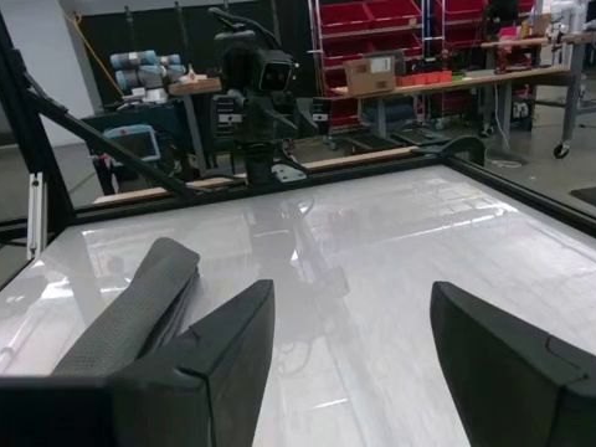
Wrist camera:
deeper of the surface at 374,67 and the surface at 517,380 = surface at 374,67
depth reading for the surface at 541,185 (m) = 2.85
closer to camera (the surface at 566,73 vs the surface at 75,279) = surface at 75,279
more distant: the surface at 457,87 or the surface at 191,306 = surface at 457,87
